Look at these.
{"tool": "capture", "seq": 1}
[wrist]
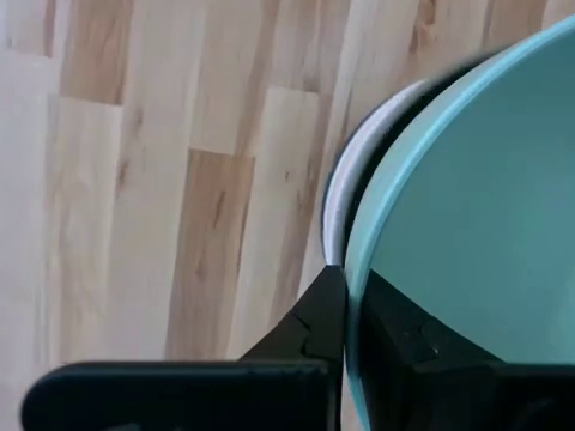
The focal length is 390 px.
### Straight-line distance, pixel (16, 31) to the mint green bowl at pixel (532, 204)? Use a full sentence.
The direct distance between pixel (16, 31) and the mint green bowl at pixel (532, 204) works out to 0.295 meters.

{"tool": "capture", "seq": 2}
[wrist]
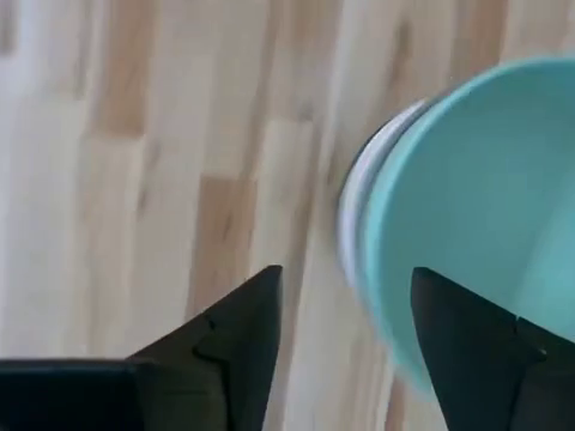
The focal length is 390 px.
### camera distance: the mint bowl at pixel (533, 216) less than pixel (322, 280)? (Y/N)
Y

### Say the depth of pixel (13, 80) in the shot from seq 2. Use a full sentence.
The distance from the camera to pixel (13, 80) in the shot from seq 2 is 0.286 meters.

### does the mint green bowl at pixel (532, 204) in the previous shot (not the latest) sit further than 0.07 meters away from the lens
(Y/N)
Y

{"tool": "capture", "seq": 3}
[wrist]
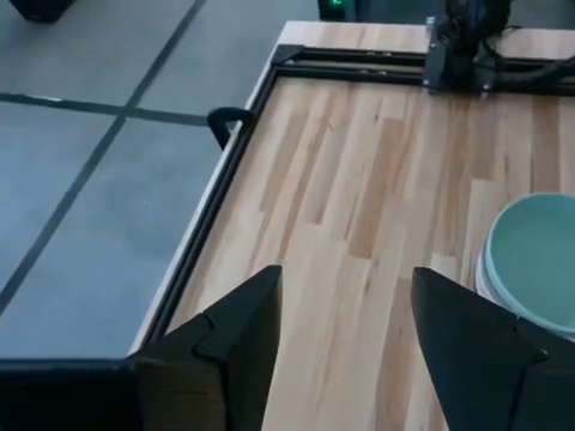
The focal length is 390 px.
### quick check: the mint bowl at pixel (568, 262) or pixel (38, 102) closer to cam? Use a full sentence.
Of the two, the mint bowl at pixel (568, 262) and pixel (38, 102), the one nearest the camera is the mint bowl at pixel (568, 262).

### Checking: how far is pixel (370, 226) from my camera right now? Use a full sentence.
By my estimate, pixel (370, 226) is 0.614 meters from the camera.

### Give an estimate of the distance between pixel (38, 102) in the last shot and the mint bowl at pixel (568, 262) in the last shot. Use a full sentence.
The straight-line distance between pixel (38, 102) in the last shot and the mint bowl at pixel (568, 262) in the last shot is 2.871 meters.

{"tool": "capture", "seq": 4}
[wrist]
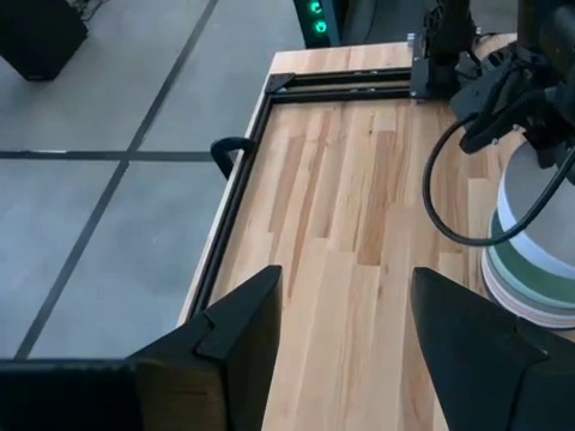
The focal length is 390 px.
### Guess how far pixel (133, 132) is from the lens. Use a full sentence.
Measured from the camera, pixel (133, 132) is 2.463 meters away.

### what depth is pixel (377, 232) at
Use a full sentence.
The estimated depth of pixel (377, 232) from the camera is 0.637 meters.

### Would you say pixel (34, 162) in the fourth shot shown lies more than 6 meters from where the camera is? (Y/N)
N

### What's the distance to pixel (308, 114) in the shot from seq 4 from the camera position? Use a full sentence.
The distance from the camera to pixel (308, 114) in the shot from seq 4 is 0.838 meters.

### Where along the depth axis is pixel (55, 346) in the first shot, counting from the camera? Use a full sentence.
The image puts pixel (55, 346) in the first shot at a depth of 0.283 meters.

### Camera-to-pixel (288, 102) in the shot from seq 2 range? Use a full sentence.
Pixel (288, 102) in the shot from seq 2 sits 0.293 meters from the camera.

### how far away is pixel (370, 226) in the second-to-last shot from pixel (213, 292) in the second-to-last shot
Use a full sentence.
A string stretched from pixel (213, 292) in the second-to-last shot to pixel (370, 226) in the second-to-last shot would measure 0.269 meters.

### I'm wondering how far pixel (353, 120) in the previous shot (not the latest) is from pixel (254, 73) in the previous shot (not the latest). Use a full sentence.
The distance from pixel (254, 73) in the previous shot (not the latest) to pixel (353, 120) in the previous shot (not the latest) is 1.640 meters.

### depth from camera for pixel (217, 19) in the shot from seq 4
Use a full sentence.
Measured from the camera, pixel (217, 19) in the shot from seq 4 is 2.972 meters away.

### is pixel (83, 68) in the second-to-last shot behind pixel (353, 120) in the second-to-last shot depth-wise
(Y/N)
Y

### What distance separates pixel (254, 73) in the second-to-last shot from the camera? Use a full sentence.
The distance from the camera to pixel (254, 73) in the second-to-last shot comes out to 2.218 meters.

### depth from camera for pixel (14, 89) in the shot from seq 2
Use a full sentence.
The distance from the camera to pixel (14, 89) in the shot from seq 2 comes out to 0.286 meters.

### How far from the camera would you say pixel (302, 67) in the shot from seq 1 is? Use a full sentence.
The scene depth at pixel (302, 67) in the shot from seq 1 is 0.256 meters.

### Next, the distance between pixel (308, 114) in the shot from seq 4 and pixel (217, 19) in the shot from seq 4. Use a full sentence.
From pixel (308, 114) in the shot from seq 4 to pixel (217, 19) in the shot from seq 4 it is 2.542 meters.

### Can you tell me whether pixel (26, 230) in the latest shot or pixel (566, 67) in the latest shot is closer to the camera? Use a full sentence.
Of pixel (26, 230) in the latest shot and pixel (566, 67) in the latest shot, nearest the camera position is pixel (566, 67) in the latest shot.

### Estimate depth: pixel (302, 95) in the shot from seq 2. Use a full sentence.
Along the camera's viewing axis, pixel (302, 95) in the shot from seq 2 is 0.293 meters out.

